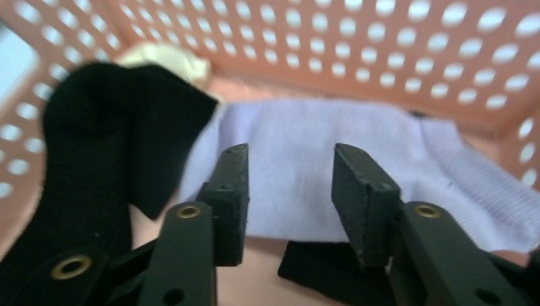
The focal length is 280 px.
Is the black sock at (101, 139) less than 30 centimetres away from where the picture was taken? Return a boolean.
true
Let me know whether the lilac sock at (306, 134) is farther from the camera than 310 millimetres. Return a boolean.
false
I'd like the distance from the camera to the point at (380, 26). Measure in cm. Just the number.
13.9
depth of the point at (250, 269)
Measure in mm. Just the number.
146
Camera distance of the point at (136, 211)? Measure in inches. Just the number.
6.5
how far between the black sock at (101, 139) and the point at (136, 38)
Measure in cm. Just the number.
9.1
